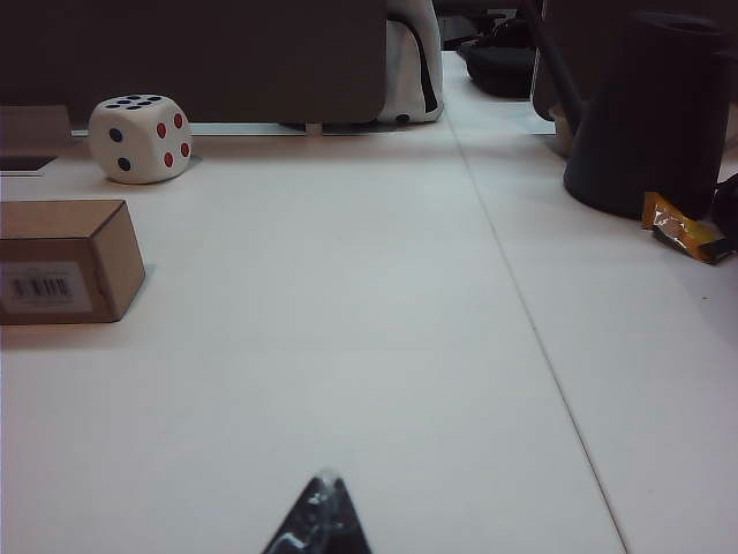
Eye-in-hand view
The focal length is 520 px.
### Distance from the jaw tips to the box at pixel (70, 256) along the approach axis? Reply in plain English.
The axial distance from the jaws to the box is 23.4 cm.

### left or right of the gripper, the box? Reply in plain English.
Compared with the jaws, the box is off to the left.

